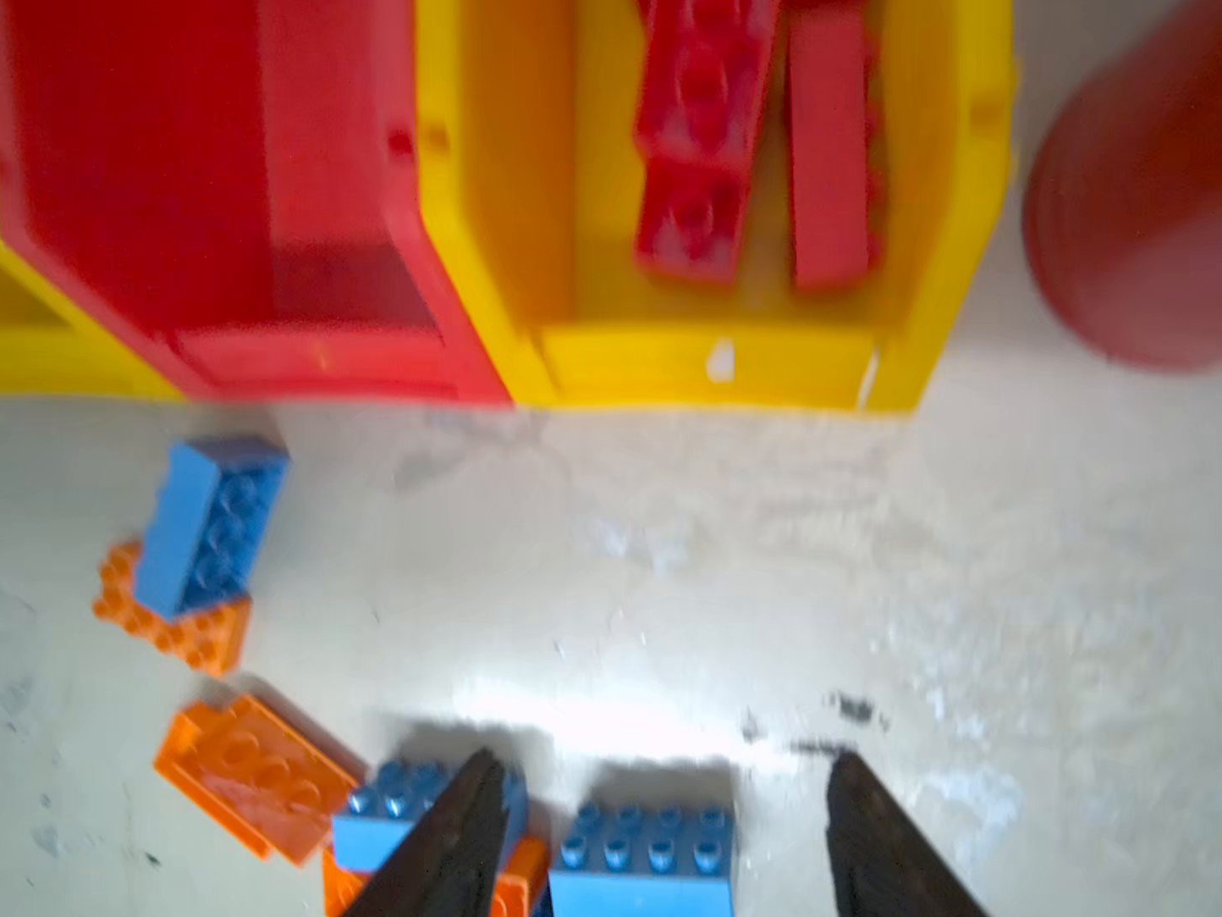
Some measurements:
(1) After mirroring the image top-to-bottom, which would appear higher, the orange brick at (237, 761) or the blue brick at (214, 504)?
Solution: the orange brick
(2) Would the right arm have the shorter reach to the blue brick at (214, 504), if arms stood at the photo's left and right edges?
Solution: no
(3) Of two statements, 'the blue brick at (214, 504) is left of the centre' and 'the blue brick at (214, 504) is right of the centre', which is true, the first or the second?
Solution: the first
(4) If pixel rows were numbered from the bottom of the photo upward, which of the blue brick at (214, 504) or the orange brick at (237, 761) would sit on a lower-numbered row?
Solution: the orange brick
